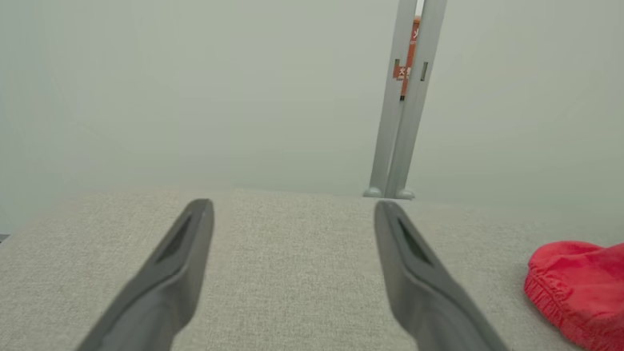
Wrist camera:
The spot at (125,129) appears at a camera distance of 750 millimetres.
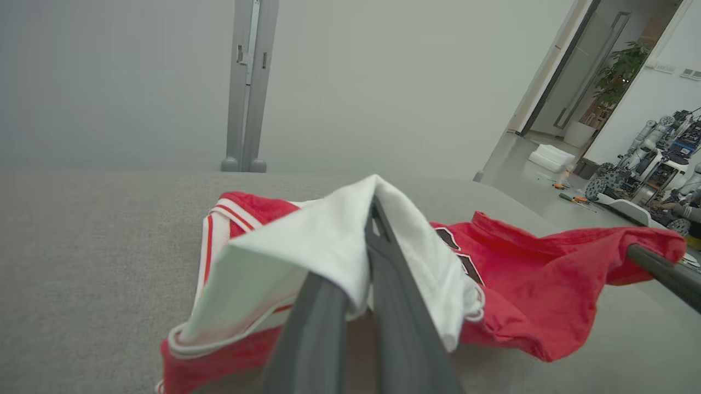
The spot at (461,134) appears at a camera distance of 996 millimetres.
